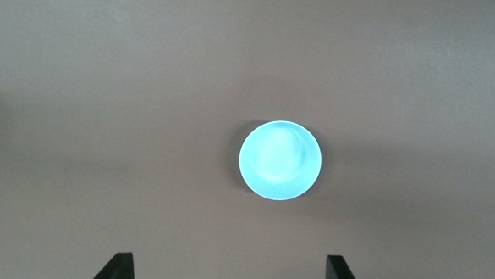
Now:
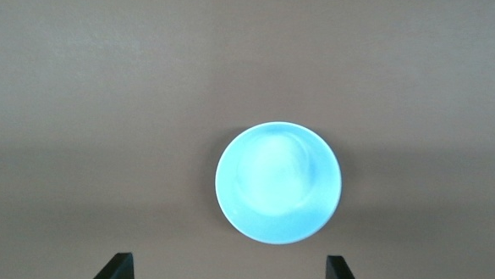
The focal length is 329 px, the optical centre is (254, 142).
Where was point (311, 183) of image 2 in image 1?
[301, 163]
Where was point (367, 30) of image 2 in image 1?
[352, 65]
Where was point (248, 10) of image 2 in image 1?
[273, 42]
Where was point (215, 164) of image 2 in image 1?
[239, 144]
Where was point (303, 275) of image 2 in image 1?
[288, 225]
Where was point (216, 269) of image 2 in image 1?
[229, 215]
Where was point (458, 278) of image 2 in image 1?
[391, 238]
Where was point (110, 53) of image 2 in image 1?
[174, 58]
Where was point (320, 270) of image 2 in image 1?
[300, 223]
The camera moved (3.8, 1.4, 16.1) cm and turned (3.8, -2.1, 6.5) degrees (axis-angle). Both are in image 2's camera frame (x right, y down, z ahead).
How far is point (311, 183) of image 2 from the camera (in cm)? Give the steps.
Same point in image 1: (301, 163)
Lens distortion: small
Without the rotation = (301, 163) rotated by (-3.8, 2.1, -6.5) degrees = (317, 179)
Parallax in x = 317 − 311 = 6 px, too small to triangulate
Depth by eye ≈ 35.1 cm
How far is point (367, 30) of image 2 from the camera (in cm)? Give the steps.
Same point in image 1: (352, 65)
Lens distortion: small
Without the rotation = (352, 65) rotated by (-3.8, 2.1, -6.5) degrees = (356, 76)
Parallax in y = 76 − 30 = 46 px
Pixels from centre = 76 − 142 = -66 px
Depth = (focal length × move down − pixels from centre × move ahead) ÷ parallax = (329 × 1.4 − (-66) × 16.1) ÷ 46 = (460.6 − (-1062.6)) ÷ 46 = 1523.2 ÷ 46 = 33.1 cm
